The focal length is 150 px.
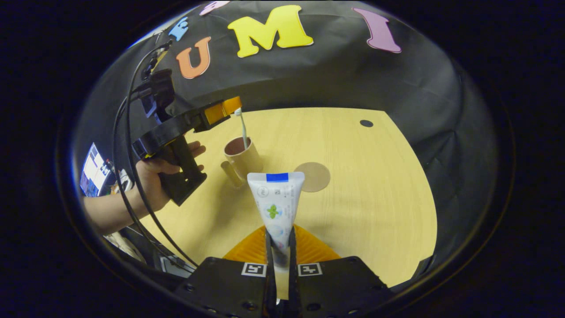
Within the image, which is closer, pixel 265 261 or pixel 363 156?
pixel 265 261

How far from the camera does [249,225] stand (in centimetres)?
26.5

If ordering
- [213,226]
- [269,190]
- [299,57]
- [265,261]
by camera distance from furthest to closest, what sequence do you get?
[299,57], [213,226], [269,190], [265,261]

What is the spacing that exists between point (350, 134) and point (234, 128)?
46.8cm

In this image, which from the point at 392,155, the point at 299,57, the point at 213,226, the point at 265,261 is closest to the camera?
the point at 265,261

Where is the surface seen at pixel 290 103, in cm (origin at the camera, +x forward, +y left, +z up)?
(58.3, -3.4, 30.6)

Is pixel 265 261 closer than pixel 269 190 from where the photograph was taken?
Yes

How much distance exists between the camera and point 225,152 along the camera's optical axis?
1.015ft

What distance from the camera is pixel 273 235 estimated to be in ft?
0.377

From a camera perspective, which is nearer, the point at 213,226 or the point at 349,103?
the point at 213,226

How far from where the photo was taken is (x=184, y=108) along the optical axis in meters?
0.669

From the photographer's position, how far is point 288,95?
1.796 feet

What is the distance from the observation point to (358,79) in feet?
1.306

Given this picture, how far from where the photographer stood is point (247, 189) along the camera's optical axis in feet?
1.090

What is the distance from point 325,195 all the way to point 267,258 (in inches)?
9.22

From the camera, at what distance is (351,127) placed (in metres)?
0.450

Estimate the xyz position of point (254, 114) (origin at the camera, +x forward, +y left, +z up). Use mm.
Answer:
(634, 137, 269)

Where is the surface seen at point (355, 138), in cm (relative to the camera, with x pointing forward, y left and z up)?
(40.5, -23.4, 8.9)

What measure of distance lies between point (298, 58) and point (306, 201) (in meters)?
0.551

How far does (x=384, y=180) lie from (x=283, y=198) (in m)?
0.308

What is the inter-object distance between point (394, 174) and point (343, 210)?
0.619 feet

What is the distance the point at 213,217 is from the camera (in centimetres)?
28.4

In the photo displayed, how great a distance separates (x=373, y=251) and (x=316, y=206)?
17.2 centimetres
